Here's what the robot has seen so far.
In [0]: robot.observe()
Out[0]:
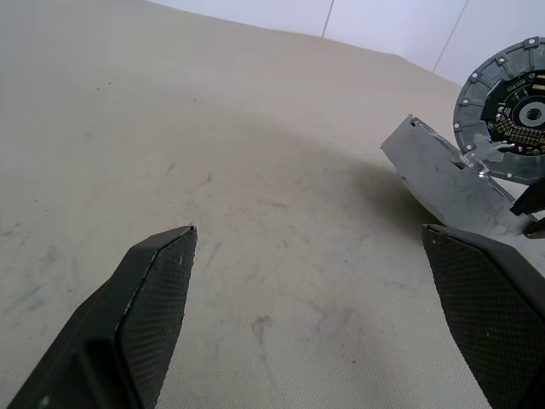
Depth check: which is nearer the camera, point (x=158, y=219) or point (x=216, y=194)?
Looks like point (x=158, y=219).
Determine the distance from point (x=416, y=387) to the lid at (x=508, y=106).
Somewhere around 14.1 cm.
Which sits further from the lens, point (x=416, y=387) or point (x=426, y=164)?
I think point (x=426, y=164).
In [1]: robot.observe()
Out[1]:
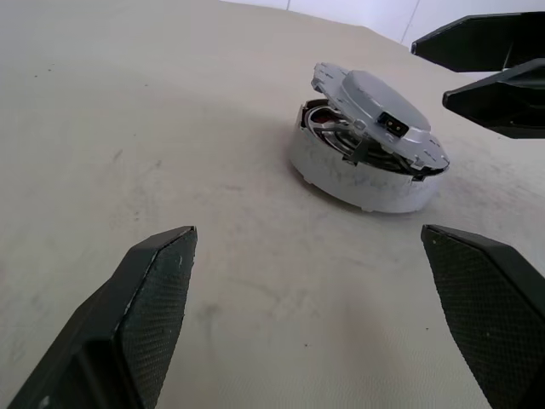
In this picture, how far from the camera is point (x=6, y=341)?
That's 9.3 cm.
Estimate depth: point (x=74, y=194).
I'd estimate 14.5 cm.
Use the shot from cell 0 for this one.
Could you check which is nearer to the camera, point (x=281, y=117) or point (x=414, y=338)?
That's point (x=414, y=338).
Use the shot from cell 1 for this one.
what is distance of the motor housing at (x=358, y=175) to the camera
Roughly 17.0 cm from the viewpoint.
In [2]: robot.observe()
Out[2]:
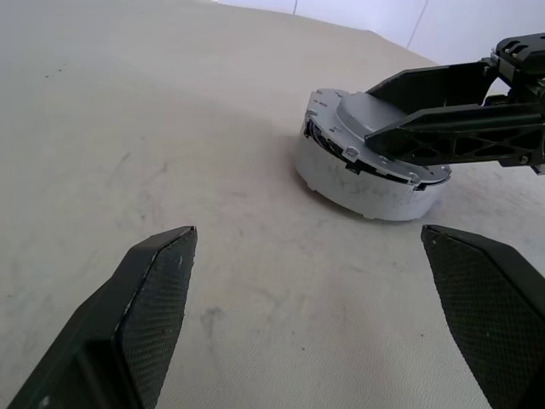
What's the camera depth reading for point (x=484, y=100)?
Approximately 18.8 cm.
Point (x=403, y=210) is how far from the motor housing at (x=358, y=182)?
3.1 cm or so.
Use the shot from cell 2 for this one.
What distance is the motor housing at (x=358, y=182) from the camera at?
The depth is 17.1 cm.
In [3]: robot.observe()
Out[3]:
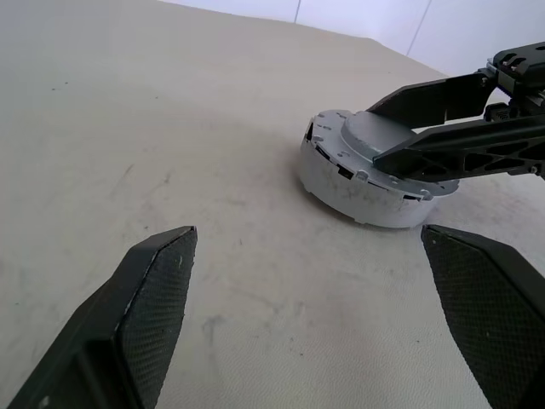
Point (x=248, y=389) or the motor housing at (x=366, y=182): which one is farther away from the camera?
The motor housing at (x=366, y=182) is further.
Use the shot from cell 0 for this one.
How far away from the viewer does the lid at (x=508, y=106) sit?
Roughly 16.5 cm from the viewpoint.
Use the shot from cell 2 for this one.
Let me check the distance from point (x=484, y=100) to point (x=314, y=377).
The distance is about 17.6 cm.
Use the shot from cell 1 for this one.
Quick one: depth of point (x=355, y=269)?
Looks like 14.7 cm.
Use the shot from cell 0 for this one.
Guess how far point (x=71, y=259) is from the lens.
It's 12.2 cm away.
